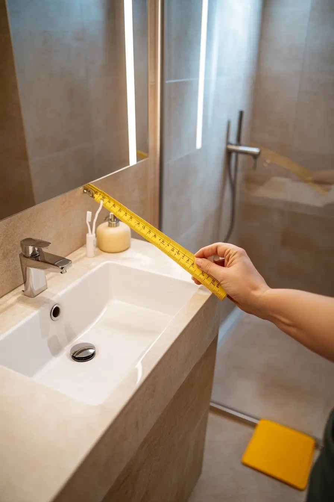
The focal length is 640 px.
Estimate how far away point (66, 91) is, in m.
1.820
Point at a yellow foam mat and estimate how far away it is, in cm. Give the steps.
Position in the image: (281, 453)
Opposite edges: (252, 437), (310, 470)
Apparent span = sqrt((310 - 252)^2 + (470 - 437)^2) = 67 px
Real span: about 25.1 cm
Depth = focal length * real span / apparent span = 640 * 25.1 / 67 = 239.8 cm
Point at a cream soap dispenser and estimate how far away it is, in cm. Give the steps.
Position in the image: (113, 235)
Opposite edges: (106, 216), (119, 252)
Apparent span = sqrt((119 - 106)^2 + (252 - 216)^2) = 38 px
Real span: about 11.5 cm
Depth = focal length * real span / apparent span = 640 * 11.5 / 38 = 193.7 cm
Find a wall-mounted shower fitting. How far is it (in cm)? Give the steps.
Position in the image: (235, 171)
Opposite edges: (227, 241), (242, 110)
Apparent span = sqrt((242 - 227)^2 + (241 - 110)^2) = 132 px
Real span: about 59.3 cm
Depth = focal length * real span / apparent span = 640 * 59.3 / 132 = 287.5 cm
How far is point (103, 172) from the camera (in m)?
2.001
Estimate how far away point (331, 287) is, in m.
3.043
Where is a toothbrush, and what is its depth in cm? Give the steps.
Position in the image: (96, 217)
Opposite edges: (91, 233), (101, 200)
Apparent span = sqrt((101 - 91)^2 + (233 - 200)^2) = 34 px
Real span: about 10.2 cm
Depth = focal length * real span / apparent span = 640 * 10.2 / 34 = 192.0 cm
